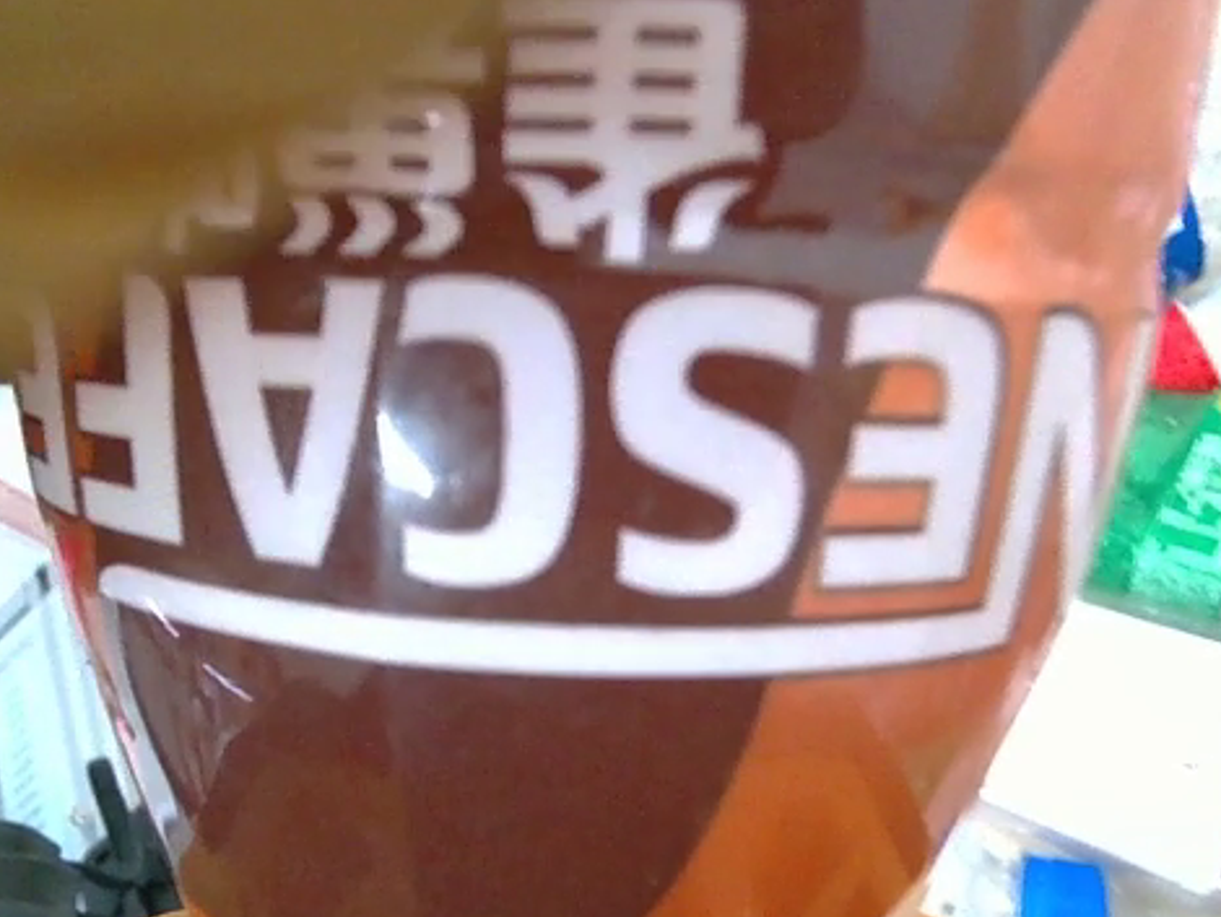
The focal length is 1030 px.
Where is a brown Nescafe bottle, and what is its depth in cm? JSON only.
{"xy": [575, 541], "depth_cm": 4.4}
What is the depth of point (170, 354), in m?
0.05
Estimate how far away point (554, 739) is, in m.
0.05
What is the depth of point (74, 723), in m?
0.55
